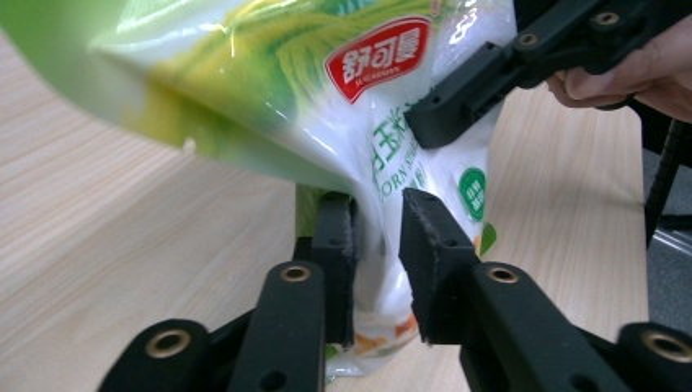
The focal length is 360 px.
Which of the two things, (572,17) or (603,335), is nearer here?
(572,17)

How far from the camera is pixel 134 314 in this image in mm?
166

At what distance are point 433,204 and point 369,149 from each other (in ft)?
0.07

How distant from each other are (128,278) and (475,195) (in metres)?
0.17

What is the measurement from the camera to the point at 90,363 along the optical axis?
0.496 feet

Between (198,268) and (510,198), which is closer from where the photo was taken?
(198,268)

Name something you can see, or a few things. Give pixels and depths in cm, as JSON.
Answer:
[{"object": "bag", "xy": [327, 80], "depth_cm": 8.9}]

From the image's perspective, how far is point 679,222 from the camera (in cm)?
113.4

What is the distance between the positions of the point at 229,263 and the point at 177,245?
0.100 ft

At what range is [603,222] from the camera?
0.828 ft

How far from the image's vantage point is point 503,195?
254 mm

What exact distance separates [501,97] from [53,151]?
9.98 inches

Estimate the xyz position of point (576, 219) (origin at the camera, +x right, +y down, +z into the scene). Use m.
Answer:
(0.164, 0.017, 0.251)

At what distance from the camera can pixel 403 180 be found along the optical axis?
0.360 feet

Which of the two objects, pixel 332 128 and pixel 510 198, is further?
pixel 510 198

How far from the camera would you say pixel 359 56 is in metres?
0.10

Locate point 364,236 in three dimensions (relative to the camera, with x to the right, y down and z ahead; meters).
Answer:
(0.005, 0.011, 0.099)

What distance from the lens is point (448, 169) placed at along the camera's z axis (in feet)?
0.42
